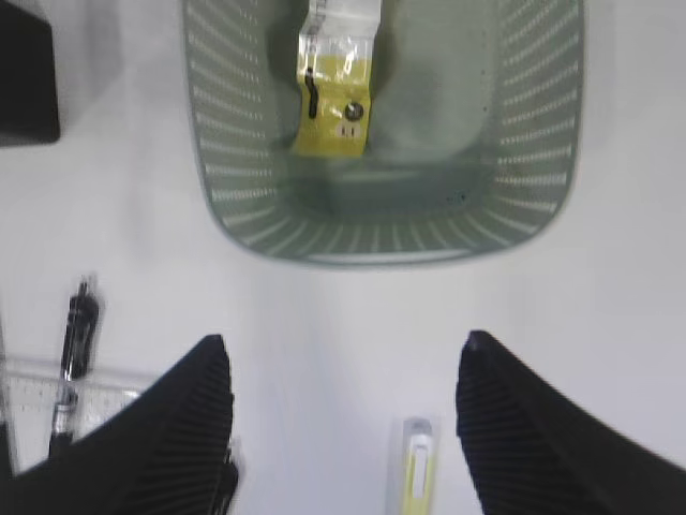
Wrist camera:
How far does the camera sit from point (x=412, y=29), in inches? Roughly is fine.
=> Around 11 in
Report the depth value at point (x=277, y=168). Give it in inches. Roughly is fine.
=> Around 11 in
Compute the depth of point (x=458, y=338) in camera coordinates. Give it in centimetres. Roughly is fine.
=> Around 30 cm
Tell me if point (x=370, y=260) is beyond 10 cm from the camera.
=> Yes
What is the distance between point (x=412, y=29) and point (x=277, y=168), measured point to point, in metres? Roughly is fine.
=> Around 0.11 m
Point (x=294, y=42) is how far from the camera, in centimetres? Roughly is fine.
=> Around 29 cm
